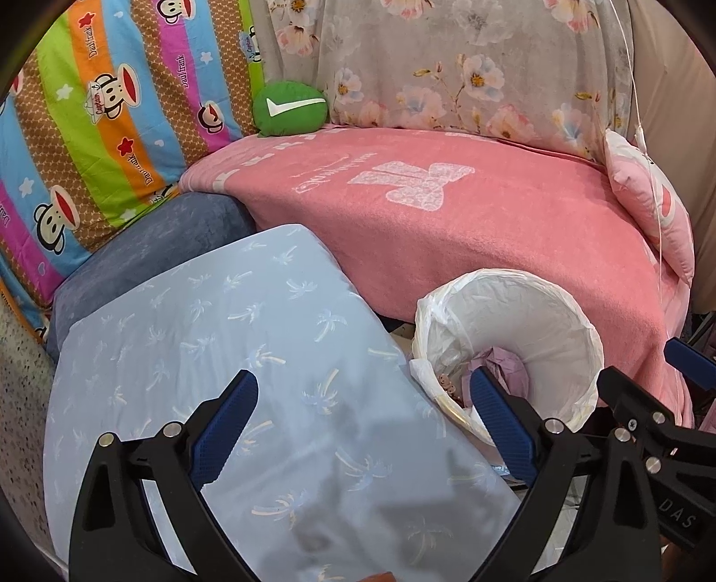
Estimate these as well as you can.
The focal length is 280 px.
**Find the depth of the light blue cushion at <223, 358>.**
306 mm.

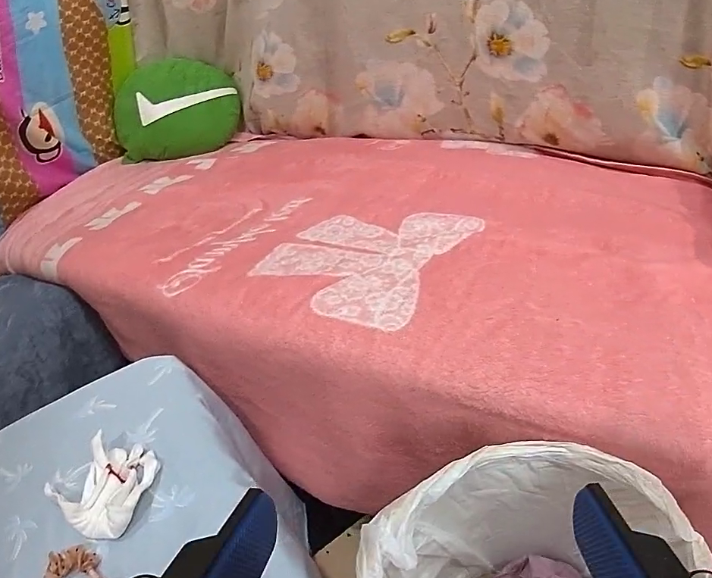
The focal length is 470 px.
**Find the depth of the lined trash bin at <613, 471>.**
295 mm.

